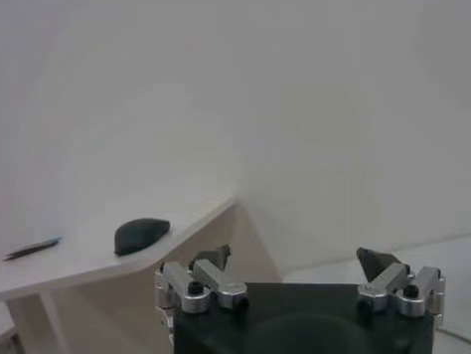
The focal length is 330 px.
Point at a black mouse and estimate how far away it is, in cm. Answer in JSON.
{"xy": [139, 232], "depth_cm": 47.4}
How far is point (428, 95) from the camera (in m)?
0.623
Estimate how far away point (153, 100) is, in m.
0.732
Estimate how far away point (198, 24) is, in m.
0.677
